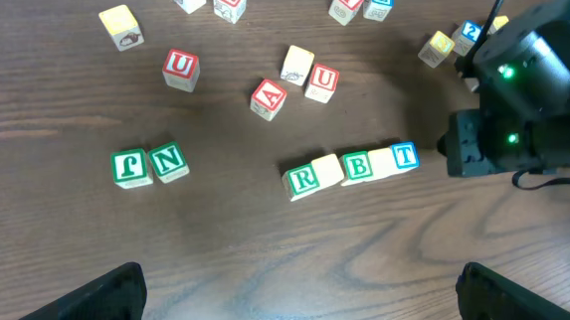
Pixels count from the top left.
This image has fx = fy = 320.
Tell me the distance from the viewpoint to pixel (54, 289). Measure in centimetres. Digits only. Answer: 30
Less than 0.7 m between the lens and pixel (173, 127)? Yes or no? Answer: Yes
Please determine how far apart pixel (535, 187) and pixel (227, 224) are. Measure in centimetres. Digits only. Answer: 41
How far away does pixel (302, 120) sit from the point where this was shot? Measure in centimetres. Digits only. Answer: 39
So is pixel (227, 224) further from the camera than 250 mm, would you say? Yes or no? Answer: Yes
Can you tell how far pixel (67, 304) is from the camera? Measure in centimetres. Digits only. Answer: 7
